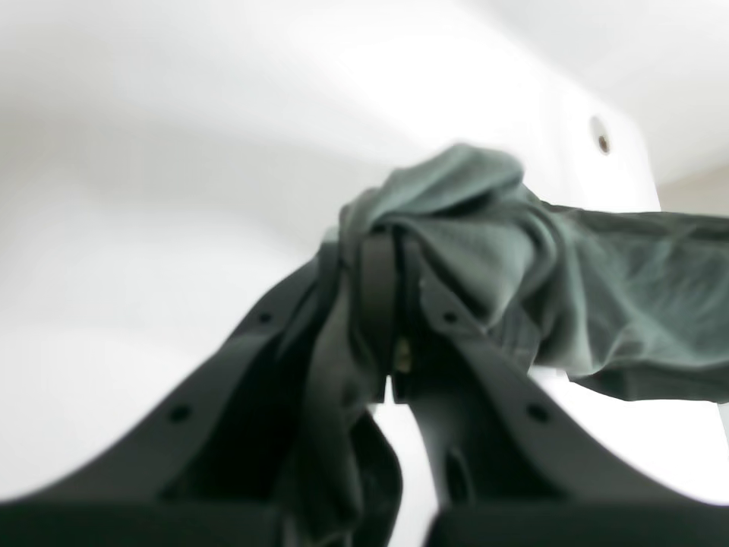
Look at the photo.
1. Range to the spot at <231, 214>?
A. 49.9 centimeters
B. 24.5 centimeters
B
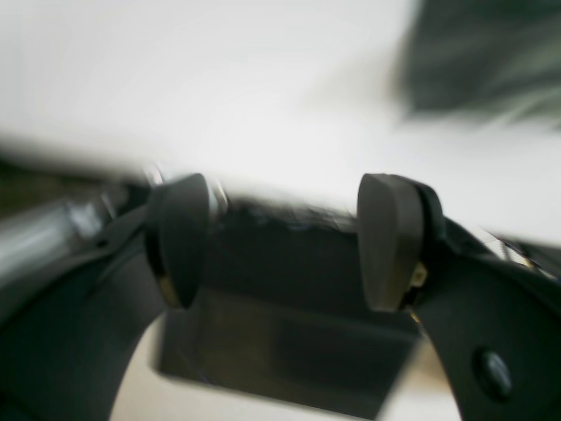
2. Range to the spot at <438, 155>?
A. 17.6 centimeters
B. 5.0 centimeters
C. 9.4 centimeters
A
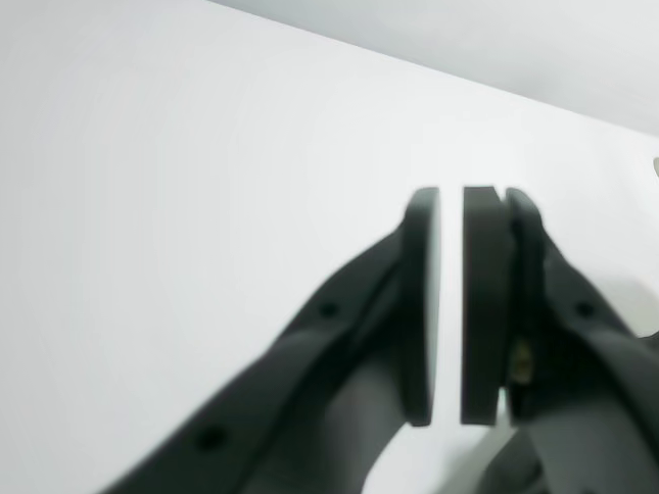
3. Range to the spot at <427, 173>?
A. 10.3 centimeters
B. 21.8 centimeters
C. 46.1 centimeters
C
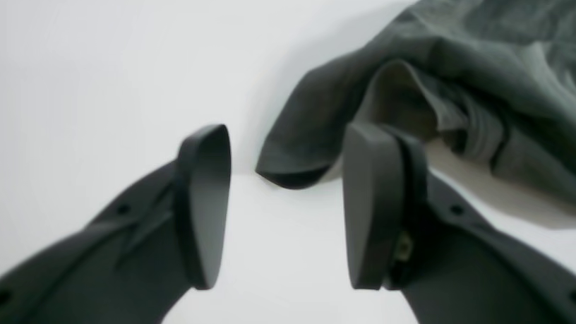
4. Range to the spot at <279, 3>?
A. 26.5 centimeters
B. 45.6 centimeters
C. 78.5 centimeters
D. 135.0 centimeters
A
